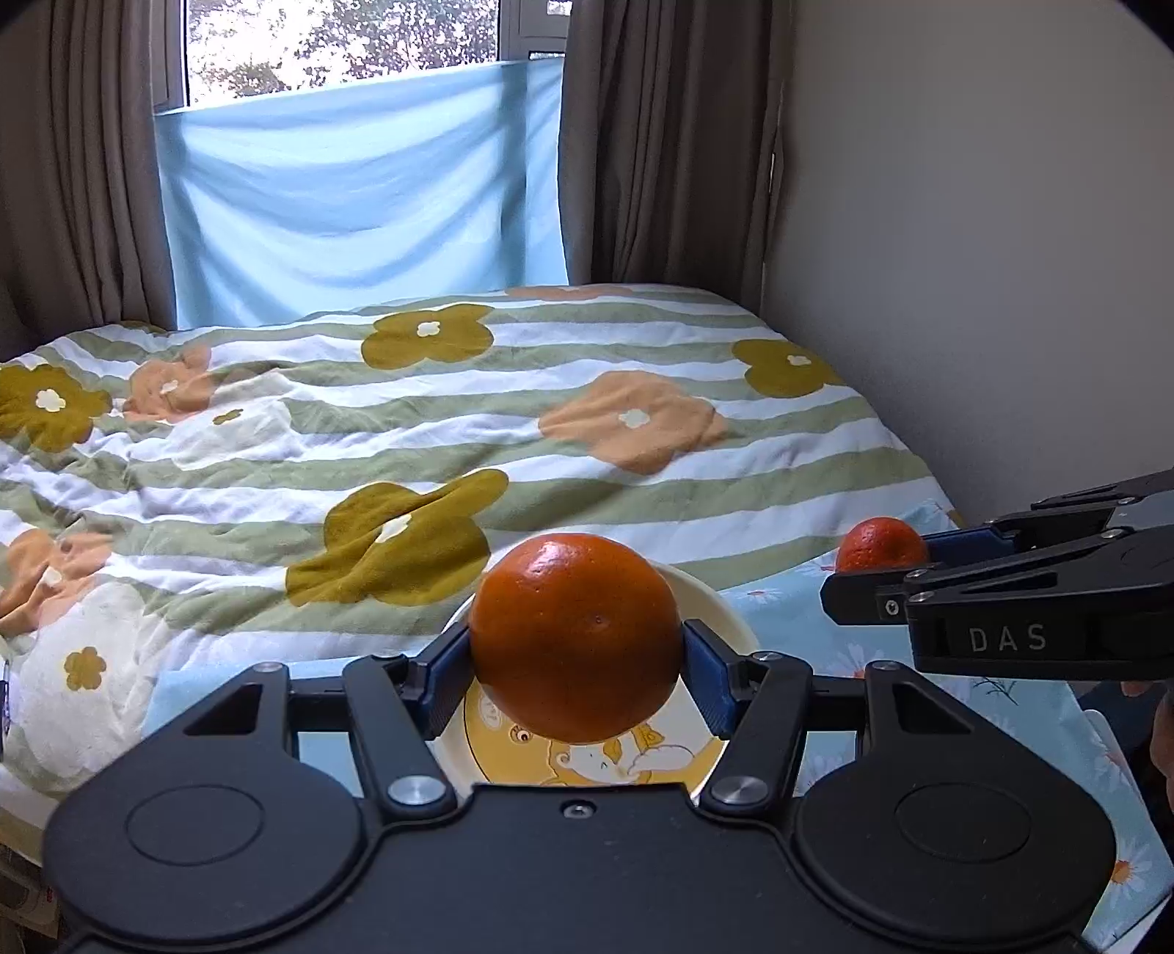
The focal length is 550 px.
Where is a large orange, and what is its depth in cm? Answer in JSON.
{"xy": [572, 624], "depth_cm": 12.5}
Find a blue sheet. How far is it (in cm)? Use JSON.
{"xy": [401, 187], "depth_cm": 120.0}
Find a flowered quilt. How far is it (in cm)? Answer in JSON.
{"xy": [307, 488], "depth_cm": 72.5}
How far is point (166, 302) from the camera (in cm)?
112.1
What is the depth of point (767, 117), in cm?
105.6
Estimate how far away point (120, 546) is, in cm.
62.1
